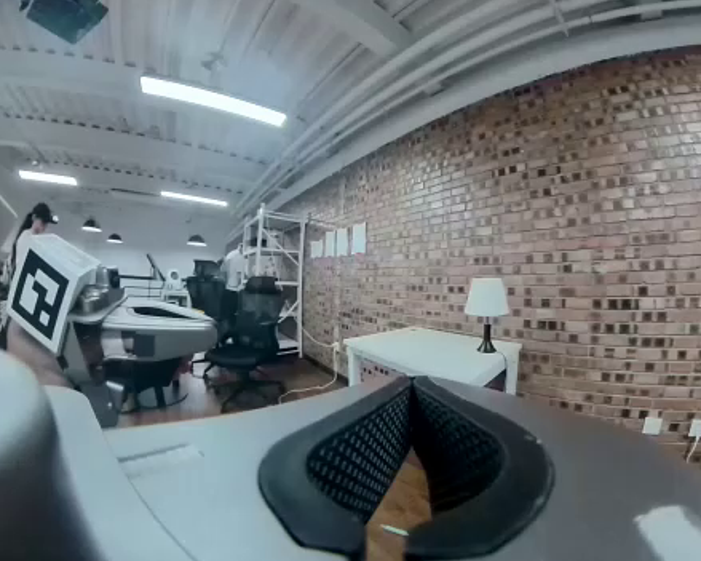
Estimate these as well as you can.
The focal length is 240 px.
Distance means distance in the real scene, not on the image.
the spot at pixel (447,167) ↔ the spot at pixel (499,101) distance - 58.9cm
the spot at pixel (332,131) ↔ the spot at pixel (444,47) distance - 129.5cm
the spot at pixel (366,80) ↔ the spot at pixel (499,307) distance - 180.2cm
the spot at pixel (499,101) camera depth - 114.0cm
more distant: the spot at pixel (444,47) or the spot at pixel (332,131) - the spot at pixel (332,131)
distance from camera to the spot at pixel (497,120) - 116.2cm
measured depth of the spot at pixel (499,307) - 94.6cm
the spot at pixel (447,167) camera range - 149.5cm
